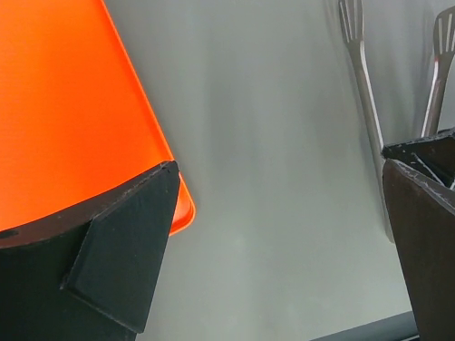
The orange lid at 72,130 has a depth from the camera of 27.8 cm.
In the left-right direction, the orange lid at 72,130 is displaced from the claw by 16.5 cm left.
